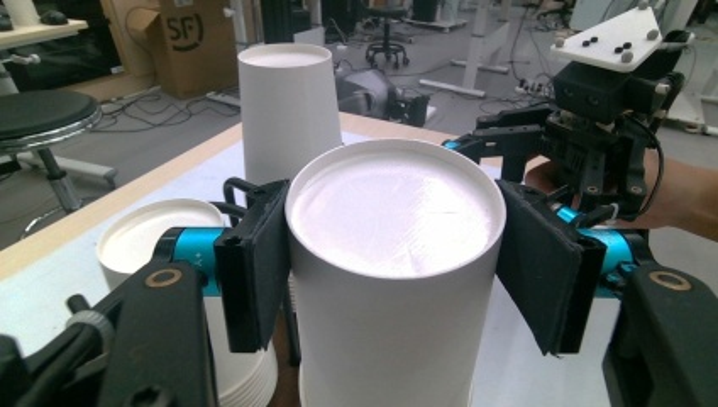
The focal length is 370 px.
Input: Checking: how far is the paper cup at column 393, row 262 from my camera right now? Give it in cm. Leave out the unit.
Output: 8
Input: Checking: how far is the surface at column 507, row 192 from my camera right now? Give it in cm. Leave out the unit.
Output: 10
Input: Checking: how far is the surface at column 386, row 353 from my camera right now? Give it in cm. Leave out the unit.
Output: 9
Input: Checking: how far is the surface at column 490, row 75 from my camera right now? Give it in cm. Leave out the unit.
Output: 305
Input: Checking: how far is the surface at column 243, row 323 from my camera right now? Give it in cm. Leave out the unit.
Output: 8
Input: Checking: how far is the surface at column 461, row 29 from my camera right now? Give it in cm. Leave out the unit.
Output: 441
